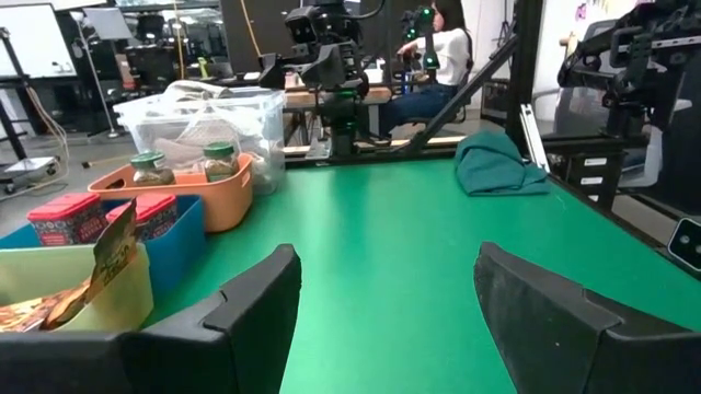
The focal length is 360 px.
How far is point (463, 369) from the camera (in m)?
0.30
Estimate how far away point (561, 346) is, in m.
0.07
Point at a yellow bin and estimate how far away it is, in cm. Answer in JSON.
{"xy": [42, 271], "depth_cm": 36.8}
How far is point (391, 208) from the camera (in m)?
0.58
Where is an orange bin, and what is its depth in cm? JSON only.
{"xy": [227, 195], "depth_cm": 51.2}
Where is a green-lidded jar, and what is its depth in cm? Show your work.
Pixel: (220, 152)
Edge pixels: (204, 161), (237, 161)
Apparent span = 237 − 204 = 33 px
True span ≈ 4.9 cm
Distance = focal length × true span ÷ apparent span = 360 × 4.9 ÷ 33 = 53.5 cm
